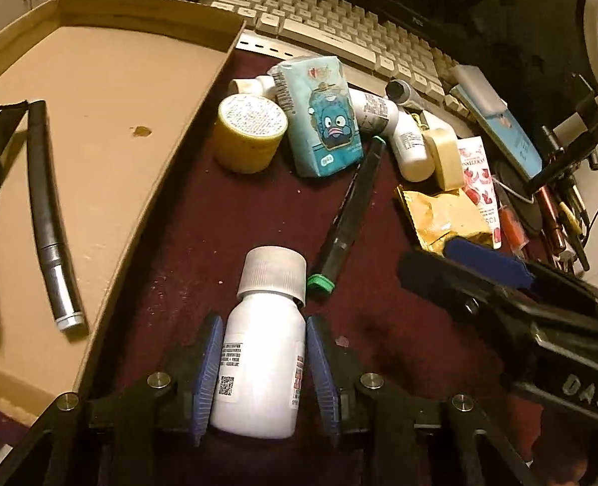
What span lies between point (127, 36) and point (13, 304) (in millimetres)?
246

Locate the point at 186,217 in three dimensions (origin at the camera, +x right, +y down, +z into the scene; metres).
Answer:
(-0.058, -0.014, 0.154)

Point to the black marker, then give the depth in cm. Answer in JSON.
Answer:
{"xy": [350, 213], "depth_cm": 18.4}

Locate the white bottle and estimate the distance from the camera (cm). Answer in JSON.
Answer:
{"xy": [262, 354], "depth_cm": 10.5}

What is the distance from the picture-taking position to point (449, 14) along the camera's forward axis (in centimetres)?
29.6

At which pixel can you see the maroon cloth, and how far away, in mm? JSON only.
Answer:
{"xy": [392, 339], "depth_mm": 169}

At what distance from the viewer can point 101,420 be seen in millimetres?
58

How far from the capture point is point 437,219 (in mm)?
203

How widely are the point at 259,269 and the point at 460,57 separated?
0.45m

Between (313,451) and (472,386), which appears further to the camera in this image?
(472,386)

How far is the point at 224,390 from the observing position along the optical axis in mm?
94

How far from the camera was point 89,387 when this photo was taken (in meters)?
0.09

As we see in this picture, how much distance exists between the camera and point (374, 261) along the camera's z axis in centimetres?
18.9

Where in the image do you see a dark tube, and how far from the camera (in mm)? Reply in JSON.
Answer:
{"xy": [49, 213], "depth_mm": 106}

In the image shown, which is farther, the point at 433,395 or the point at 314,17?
the point at 314,17

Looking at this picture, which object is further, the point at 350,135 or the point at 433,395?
the point at 350,135

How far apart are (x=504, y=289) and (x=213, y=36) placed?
0.28 meters

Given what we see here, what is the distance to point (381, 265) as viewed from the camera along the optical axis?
0.19 meters

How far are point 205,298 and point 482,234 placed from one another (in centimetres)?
20.2

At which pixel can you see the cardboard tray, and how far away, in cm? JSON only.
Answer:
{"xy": [147, 203], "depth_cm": 10.9}

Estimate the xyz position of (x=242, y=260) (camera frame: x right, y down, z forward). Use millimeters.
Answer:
(-28, 9, 155)

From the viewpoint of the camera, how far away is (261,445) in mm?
117
